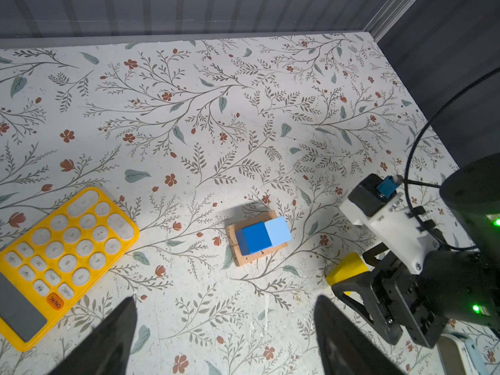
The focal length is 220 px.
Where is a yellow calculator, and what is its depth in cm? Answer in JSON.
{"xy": [48, 265], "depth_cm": 22.4}
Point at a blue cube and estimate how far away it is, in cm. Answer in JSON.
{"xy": [255, 237], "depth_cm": 26.1}
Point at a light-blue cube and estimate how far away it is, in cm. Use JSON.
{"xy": [279, 230], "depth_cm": 27.1}
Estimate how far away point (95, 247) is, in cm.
24.2
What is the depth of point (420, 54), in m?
0.534
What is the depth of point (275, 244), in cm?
26.4
